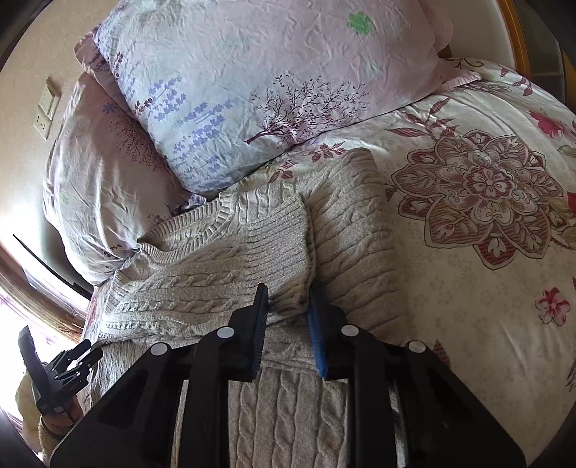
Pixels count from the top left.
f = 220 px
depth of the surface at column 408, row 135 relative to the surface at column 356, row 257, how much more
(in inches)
2.4 in
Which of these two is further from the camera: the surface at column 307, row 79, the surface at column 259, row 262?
the surface at column 307, row 79
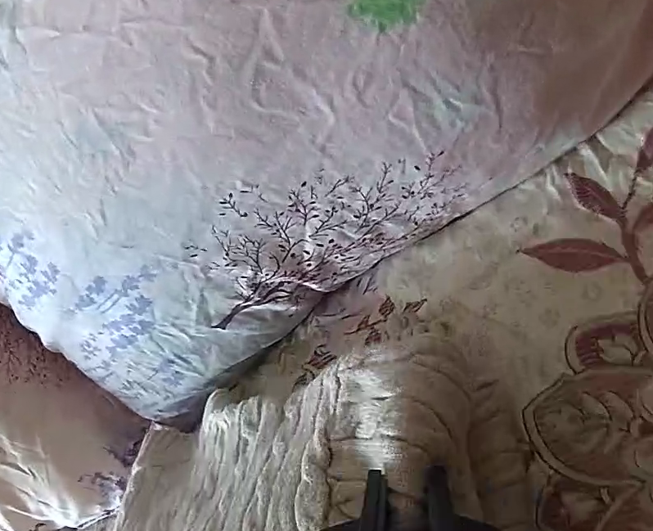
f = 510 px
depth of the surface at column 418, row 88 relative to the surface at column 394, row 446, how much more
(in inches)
1.5 in
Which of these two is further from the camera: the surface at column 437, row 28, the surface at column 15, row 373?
the surface at column 15, row 373
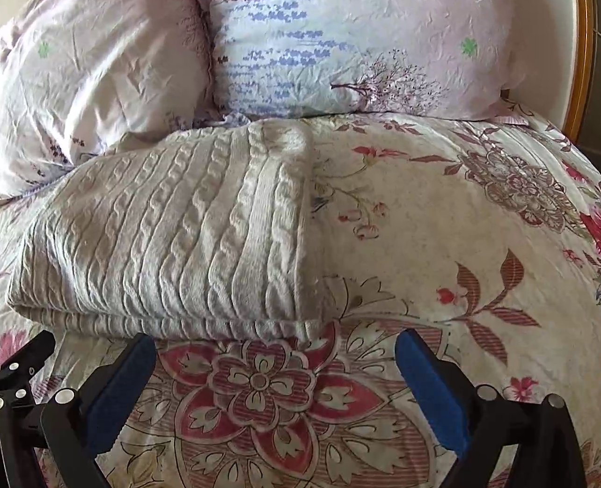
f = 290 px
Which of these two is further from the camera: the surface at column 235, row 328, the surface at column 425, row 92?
the surface at column 425, row 92
